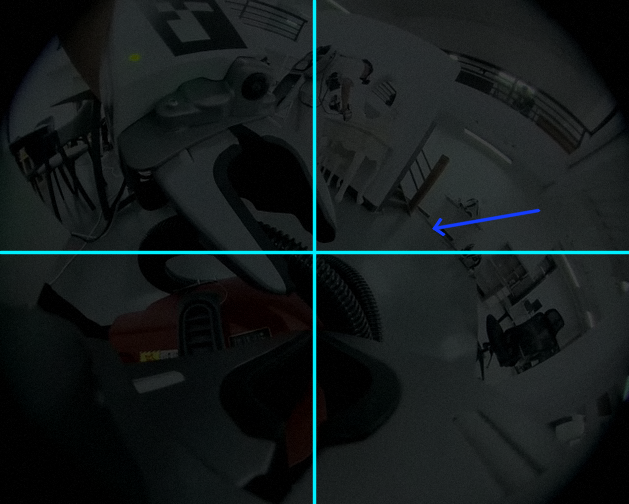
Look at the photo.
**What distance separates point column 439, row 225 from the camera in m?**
about 2.90 m

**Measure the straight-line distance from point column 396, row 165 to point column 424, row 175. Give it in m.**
about 1.75 m

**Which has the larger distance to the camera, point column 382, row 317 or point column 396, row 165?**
point column 396, row 165

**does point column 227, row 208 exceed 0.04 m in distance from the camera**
yes

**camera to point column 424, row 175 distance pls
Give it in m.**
about 2.36 m

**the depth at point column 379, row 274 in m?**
about 0.98 m

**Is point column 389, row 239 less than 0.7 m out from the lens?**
no

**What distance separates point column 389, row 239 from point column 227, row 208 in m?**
about 1.60 m

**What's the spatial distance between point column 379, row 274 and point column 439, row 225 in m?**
about 3.27 m

